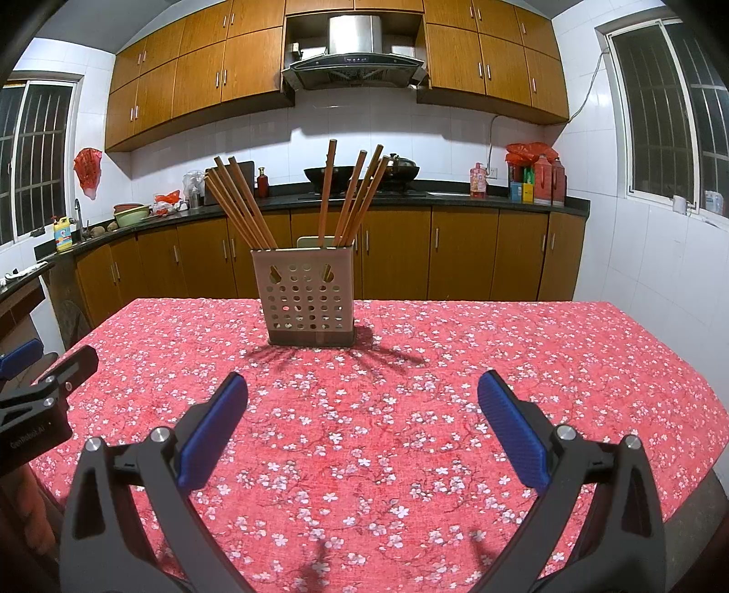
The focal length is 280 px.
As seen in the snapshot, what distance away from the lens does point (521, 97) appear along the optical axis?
4.278 feet

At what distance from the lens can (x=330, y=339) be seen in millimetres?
393

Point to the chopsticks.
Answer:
(347, 200)

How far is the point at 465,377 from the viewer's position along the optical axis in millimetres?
321

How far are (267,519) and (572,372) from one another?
0.402 m

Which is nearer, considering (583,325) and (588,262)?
(583,325)

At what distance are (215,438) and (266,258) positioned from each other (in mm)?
291

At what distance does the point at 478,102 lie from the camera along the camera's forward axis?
1486mm

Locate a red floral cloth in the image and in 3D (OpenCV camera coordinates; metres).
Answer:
(455, 364), at (0.121, 0.088, 0.348)

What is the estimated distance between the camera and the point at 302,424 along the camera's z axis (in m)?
0.258

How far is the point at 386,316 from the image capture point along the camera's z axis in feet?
1.572

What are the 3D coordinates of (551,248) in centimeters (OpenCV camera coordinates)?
(122.6, -31.8, 150.7)

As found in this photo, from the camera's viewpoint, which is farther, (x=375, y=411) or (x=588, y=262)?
(x=588, y=262)

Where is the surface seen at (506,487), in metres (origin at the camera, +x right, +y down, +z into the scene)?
(0.122, 0.162, 0.176)

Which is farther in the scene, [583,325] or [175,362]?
[583,325]

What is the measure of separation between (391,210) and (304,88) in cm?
118.2

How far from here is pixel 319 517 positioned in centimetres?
16.5

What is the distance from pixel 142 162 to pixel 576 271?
363.8 cm

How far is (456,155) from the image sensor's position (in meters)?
1.808
